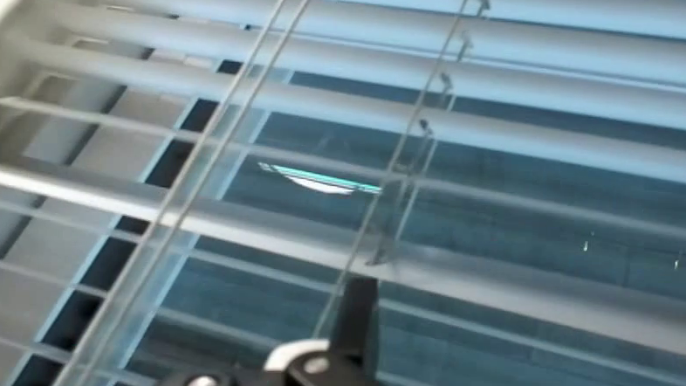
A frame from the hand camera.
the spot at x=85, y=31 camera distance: 11.9 inches
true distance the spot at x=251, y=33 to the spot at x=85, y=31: 2.9 inches
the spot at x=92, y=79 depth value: 11.7 inches
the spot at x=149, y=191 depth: 10.5 inches
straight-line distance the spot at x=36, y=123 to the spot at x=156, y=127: 1.9 inches
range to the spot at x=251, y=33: 11.6 inches
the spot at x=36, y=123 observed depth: 11.2 inches
